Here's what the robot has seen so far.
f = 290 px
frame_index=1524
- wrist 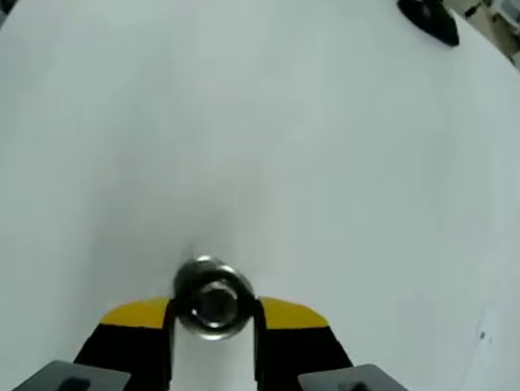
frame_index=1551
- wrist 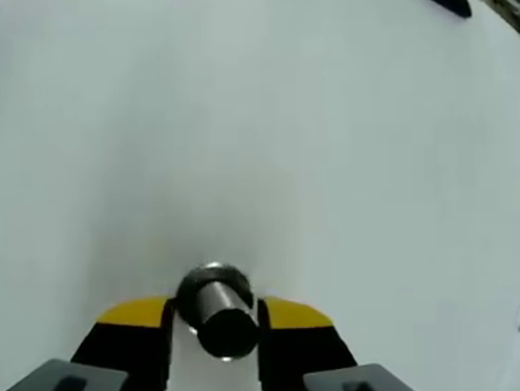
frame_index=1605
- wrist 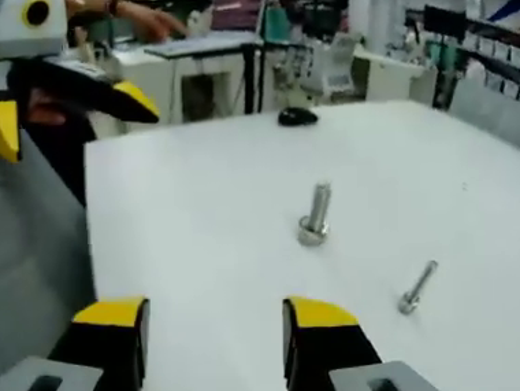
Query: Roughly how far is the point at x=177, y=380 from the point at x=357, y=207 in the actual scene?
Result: 30.4 centimetres
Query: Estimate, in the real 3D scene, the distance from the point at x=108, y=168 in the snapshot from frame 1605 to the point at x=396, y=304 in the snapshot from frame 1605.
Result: 44.7 centimetres
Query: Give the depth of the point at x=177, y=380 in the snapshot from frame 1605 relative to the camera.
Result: 17.4 centimetres
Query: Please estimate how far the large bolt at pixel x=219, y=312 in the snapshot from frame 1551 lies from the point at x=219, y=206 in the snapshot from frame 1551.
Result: 7.7 centimetres
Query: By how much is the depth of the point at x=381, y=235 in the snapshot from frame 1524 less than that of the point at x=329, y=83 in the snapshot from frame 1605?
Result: 204.5 centimetres
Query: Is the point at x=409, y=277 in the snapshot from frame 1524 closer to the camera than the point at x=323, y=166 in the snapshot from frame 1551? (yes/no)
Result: no
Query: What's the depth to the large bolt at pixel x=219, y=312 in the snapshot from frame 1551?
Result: 7.9 centimetres
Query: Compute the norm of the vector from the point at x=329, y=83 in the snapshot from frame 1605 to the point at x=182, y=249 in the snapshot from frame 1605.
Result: 230.1 centimetres
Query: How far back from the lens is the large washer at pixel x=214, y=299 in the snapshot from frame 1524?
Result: 12.0 centimetres
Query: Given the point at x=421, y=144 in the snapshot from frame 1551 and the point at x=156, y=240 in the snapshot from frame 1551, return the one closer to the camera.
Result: the point at x=156, y=240 in the snapshot from frame 1551
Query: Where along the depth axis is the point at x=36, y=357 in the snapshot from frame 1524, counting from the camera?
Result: 13.5 centimetres
